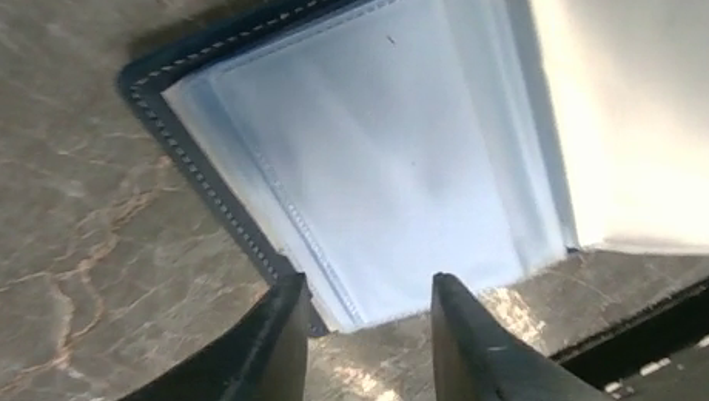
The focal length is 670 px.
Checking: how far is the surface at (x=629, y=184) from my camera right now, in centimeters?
16 cm.
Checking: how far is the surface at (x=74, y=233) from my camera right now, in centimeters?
18 cm.
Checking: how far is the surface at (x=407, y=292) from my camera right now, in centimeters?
19 cm.
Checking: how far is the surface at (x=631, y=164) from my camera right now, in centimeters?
15 cm.
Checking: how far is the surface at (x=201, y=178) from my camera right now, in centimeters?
17 cm.
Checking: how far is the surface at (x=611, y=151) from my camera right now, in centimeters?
15 cm.
